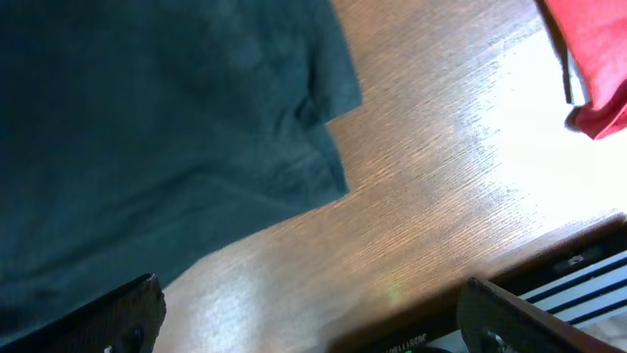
From where the picture was taken, the point at (74, 203) is about 26.2 centimeters away.
Taking depth into account, the point at (245, 268) and the point at (74, 203) are 15.1 centimeters apart.
The straight-line distance between the point at (445, 236) and the point at (180, 34) is 24.1 centimeters.
Relative to the camera, the point at (595, 174) sits at a depth of 22.3 centimeters.
The distance separating the point at (439, 101) and the point at (177, 105) is roughly 17.9 centimeters.
Looking through the camera, the point at (177, 105) is about 22.3 centimeters away.
